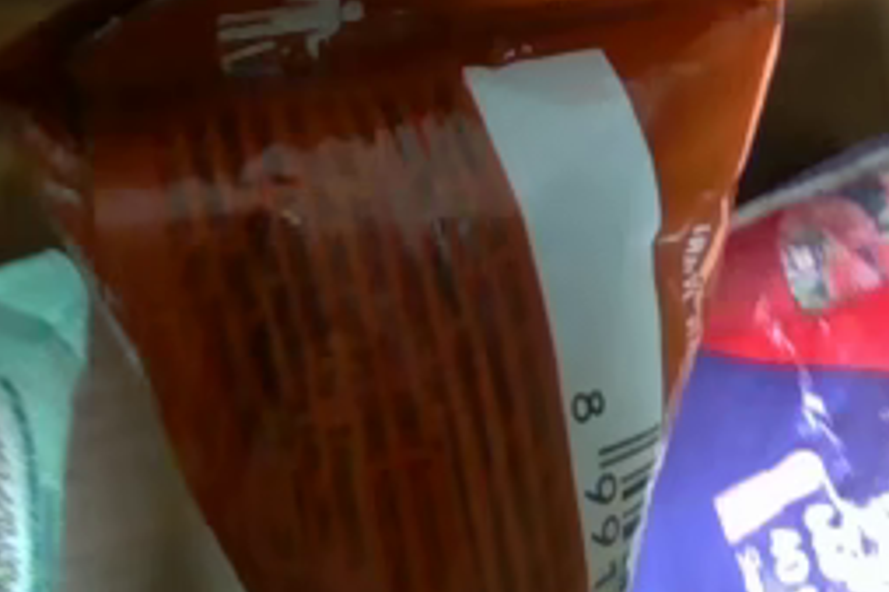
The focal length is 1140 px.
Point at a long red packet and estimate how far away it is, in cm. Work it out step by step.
Location: (390, 120)
Endpoints: (43, 187), (688, 362)
Span in pixels = √((688 − 43)² + (362 − 187)²) = 668 px
True span ≈ 4.2 cm
Depth = focal length × true span / span in pixels = 1140 × 4.2 / 668 = 7.2 cm
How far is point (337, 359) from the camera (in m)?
0.065
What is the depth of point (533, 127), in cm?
7.1
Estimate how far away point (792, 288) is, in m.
0.157
